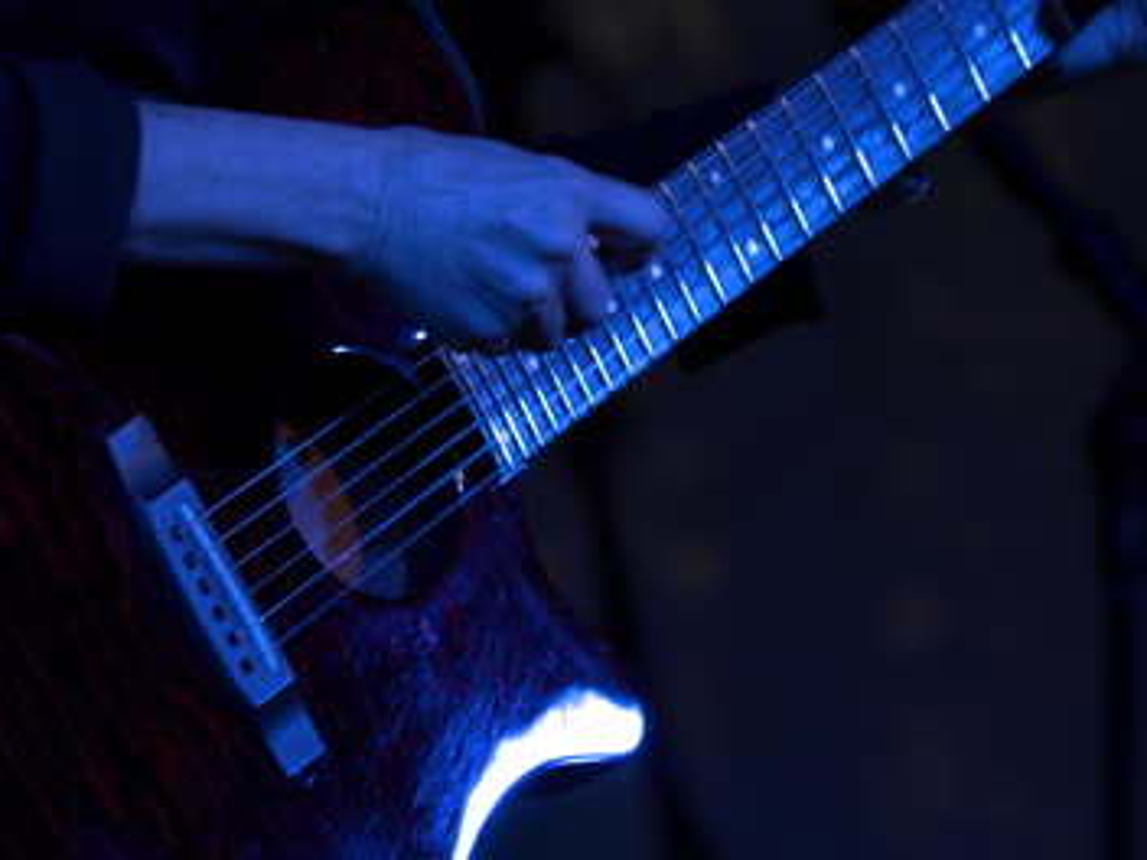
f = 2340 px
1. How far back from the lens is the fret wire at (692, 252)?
Around 98.0 cm
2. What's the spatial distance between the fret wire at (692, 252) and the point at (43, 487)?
Around 30.5 cm
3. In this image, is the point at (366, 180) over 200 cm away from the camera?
No
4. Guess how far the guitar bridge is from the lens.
Around 84.8 cm
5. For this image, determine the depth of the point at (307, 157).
Around 80.9 cm
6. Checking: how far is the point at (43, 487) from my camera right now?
Around 81.5 cm
